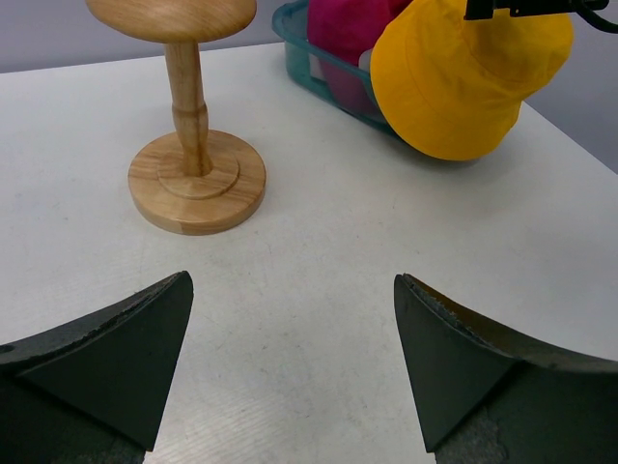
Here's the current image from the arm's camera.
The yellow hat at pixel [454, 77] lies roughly 37 centimetres from the fingertips.
